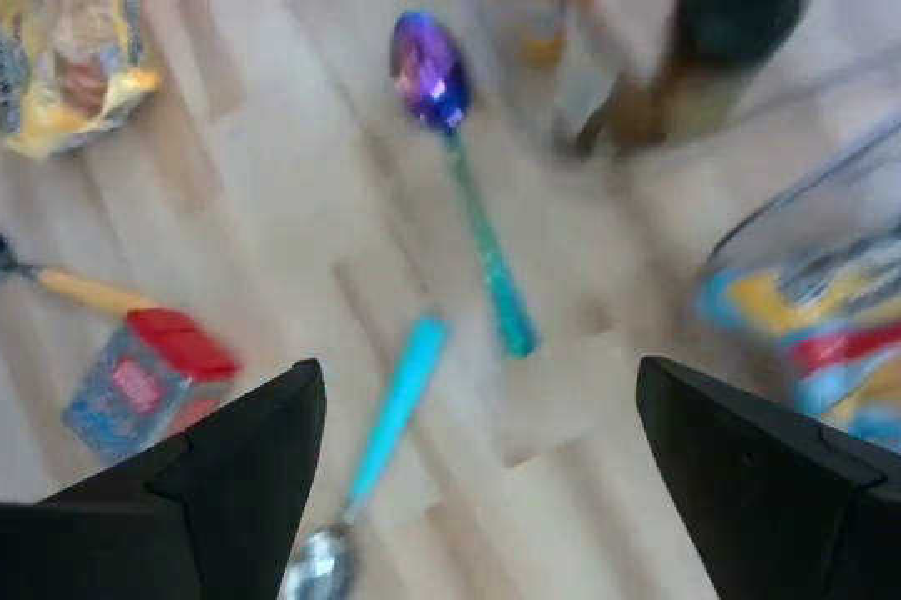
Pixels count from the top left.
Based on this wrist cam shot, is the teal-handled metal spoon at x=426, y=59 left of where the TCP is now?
Yep.

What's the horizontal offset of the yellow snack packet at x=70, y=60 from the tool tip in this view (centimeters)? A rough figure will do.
Should be 25 cm left.

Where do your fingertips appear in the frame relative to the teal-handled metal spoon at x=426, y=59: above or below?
In the frame, the fingertips are below the teal-handled metal spoon at x=426, y=59.

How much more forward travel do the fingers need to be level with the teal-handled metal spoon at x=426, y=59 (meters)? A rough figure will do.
0.23 m.

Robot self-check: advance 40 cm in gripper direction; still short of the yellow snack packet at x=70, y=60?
Nope.

